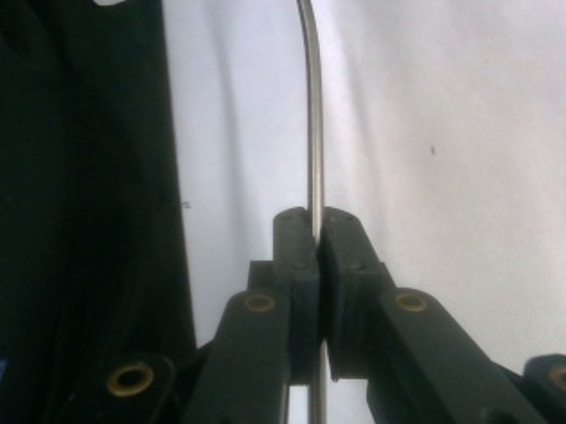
> What distance is the spot at x=139, y=110 from the camera at?
~169 mm
> Checking: how far is the spot at x=360, y=399 from my camera right now?
~143 mm
> If you stretched a string from the spot at x=347, y=331 straight to the spot at x=383, y=335, how long would it be?
~11 mm
> Compare the depth of the spot at x=277, y=187 and the spot at x=347, y=331. Which is farther?
the spot at x=277, y=187
> What's the distance between the spot at x=360, y=399 and the spot at x=185, y=205?
~98 mm
> Of the two, the spot at x=383, y=335 and the spot at x=185, y=205, which is closest to the camera?
the spot at x=383, y=335
